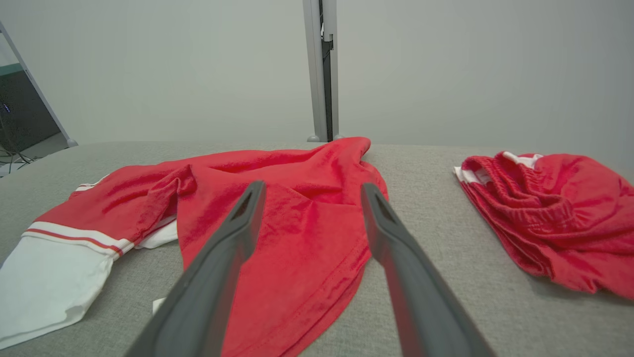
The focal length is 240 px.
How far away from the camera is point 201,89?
704 mm

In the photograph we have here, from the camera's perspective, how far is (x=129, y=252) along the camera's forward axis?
219mm

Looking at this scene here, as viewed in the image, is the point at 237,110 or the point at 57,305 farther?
the point at 237,110

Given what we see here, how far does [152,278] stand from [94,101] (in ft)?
3.09

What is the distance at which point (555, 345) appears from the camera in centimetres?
13.6

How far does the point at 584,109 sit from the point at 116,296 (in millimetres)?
892

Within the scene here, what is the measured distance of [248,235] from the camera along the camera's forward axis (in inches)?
3.22

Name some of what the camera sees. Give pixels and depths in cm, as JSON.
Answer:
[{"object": "garment", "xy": [277, 199], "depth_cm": 22.6}]

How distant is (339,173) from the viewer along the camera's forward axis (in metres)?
0.27

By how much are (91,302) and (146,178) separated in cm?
14.5

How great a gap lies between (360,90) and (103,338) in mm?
631

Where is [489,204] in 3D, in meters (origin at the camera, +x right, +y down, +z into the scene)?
(0.164, 0.027, 0.225)

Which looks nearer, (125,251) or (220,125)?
(125,251)

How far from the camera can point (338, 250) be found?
0.19m

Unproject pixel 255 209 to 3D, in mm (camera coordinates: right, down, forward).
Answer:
(-22, 13, 88)

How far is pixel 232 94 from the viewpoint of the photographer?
2.284ft

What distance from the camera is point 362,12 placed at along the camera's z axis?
0.53m

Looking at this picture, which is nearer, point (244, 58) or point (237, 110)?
point (244, 58)
